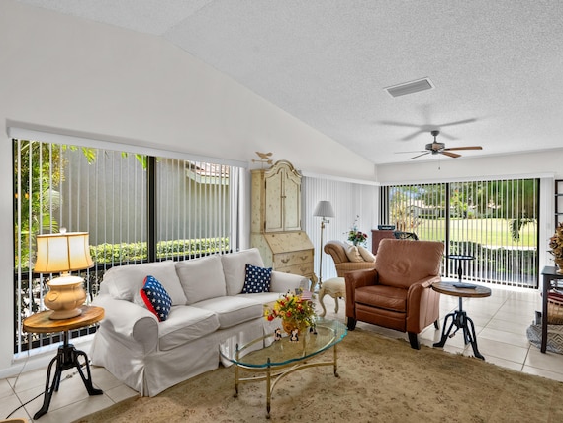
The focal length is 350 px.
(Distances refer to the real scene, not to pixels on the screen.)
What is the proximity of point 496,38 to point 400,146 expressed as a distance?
3.34m

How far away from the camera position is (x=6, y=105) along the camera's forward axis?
9.38ft

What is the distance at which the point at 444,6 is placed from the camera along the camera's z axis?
2.87 m

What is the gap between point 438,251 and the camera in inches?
160

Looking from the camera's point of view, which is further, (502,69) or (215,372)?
(502,69)

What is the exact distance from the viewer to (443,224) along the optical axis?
7326 millimetres

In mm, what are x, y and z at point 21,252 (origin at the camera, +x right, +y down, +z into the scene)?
(-2343, 365, 3021)

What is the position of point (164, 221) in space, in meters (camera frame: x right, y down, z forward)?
(-1.40, 0.12, 4.07)

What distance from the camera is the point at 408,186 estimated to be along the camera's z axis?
790 centimetres

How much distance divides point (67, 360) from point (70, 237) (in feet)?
2.97

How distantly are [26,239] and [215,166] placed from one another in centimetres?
231

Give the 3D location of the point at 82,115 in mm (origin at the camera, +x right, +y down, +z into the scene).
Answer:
(-1964, -947, 3337)

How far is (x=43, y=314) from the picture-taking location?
255 cm

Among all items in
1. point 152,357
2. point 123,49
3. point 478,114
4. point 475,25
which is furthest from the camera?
point 478,114

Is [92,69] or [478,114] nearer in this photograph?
[92,69]

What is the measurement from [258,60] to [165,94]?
3.88 feet

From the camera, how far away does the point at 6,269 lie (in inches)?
113

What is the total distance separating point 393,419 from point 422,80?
3.43 meters

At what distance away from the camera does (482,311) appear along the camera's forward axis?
16.2 ft

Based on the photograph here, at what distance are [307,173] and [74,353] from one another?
4311 millimetres

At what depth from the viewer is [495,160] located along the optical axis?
6.66 m

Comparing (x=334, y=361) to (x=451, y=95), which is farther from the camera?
(x=451, y=95)

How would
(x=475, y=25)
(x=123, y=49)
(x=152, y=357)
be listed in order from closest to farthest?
(x=152, y=357)
(x=475, y=25)
(x=123, y=49)
